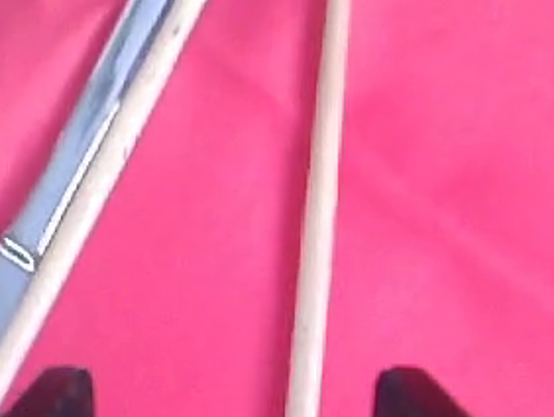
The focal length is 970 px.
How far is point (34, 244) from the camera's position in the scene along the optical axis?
23.0cm

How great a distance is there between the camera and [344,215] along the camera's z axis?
0.215 meters

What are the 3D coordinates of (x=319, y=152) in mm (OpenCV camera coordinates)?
(9, -12, 215)

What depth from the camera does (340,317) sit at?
0.215 meters

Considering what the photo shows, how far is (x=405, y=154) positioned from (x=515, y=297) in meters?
0.038

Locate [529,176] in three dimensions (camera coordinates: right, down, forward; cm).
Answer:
(5.2, -0.7, 20.5)

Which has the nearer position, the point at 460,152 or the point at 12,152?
the point at 460,152

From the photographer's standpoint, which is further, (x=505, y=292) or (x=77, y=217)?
(x=77, y=217)

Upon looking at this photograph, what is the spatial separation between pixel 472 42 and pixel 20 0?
0.354 ft

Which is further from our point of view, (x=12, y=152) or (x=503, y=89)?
(x=12, y=152)

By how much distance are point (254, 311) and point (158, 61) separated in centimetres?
6.2

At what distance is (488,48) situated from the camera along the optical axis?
0.679 ft

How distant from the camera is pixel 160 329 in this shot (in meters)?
0.225

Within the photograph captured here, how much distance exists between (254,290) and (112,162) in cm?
4.5

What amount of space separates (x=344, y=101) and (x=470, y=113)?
1.07 inches

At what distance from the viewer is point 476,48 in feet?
0.681

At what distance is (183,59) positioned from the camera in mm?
223

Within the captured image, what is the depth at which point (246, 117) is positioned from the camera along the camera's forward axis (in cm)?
22.0

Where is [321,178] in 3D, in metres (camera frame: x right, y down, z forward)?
(0.010, -0.007, 0.215)

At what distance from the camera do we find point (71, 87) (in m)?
0.229
